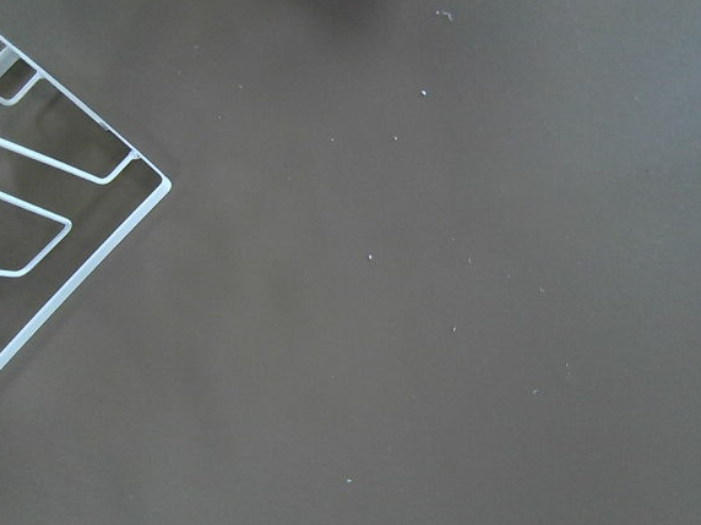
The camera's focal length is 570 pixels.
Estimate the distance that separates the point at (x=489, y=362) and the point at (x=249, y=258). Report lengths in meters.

0.157

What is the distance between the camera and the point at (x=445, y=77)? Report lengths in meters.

0.361

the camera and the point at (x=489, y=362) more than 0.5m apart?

no

